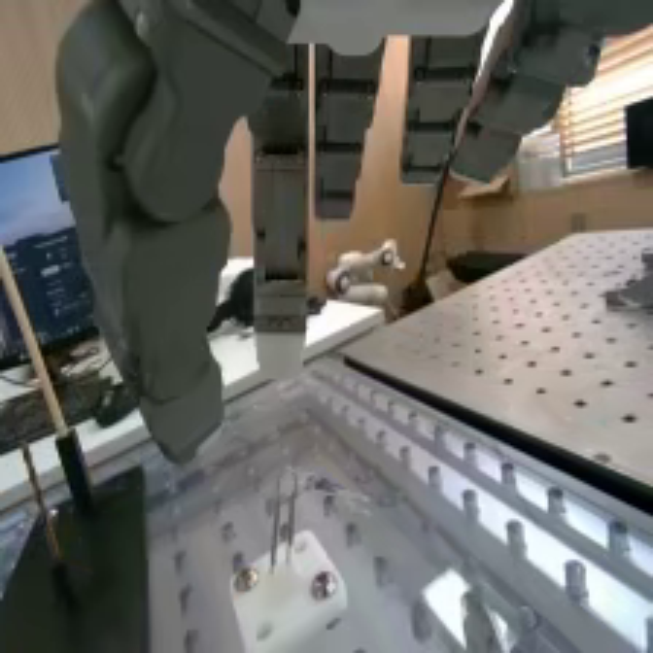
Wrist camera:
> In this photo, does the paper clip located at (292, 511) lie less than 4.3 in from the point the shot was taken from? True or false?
false
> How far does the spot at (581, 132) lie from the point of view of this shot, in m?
Approximately 2.514 m.
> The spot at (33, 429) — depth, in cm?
About 67.0 cm from the camera.
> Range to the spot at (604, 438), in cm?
Maybe 19.3 cm.
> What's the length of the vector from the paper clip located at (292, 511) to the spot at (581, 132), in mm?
roughly 2989 mm
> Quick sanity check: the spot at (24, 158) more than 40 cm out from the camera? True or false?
true
